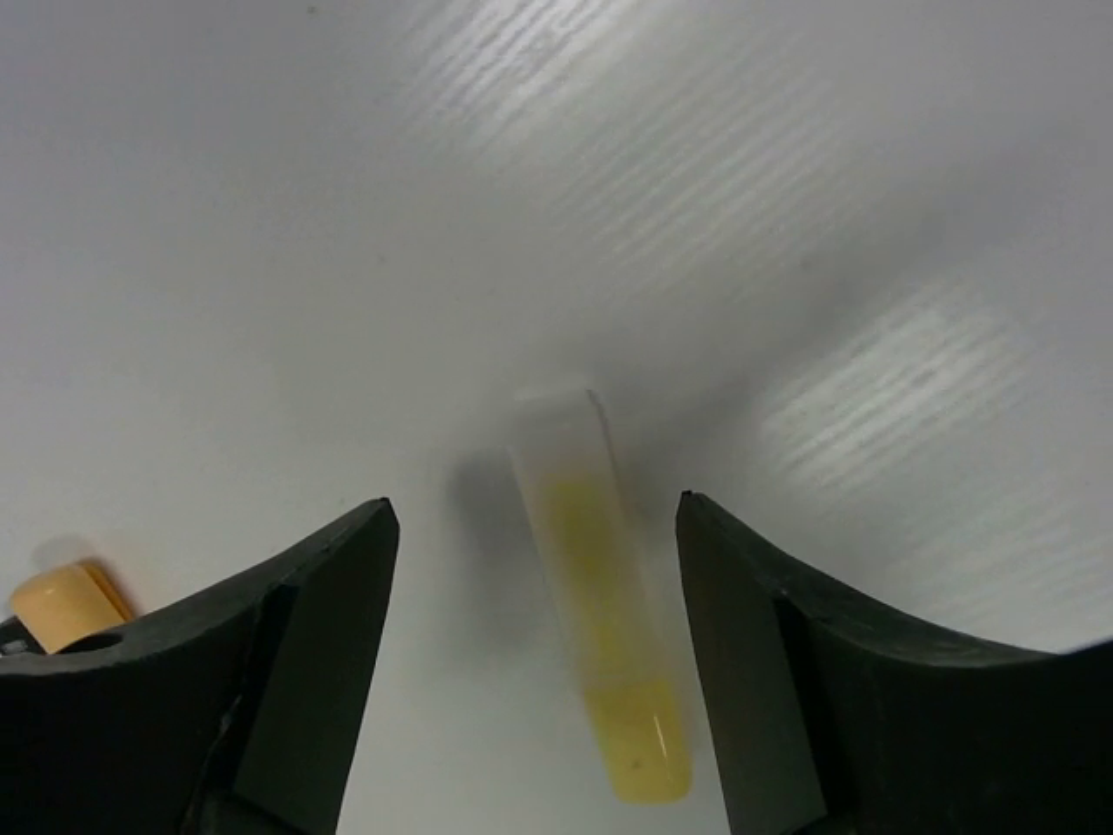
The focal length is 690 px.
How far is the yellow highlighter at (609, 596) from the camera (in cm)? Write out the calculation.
Real size ≈ 2.3 cm
Edge pixels: (559, 610), (640, 588)
Size in pixels = √((640 - 559)² + (610 - 588)²) = 84 px
Depth = focal length · real size / size in pixels = 690 · 2.3 / 84 = 18.9 cm
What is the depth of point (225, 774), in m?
0.074
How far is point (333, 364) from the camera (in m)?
0.173
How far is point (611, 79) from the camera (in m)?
0.142
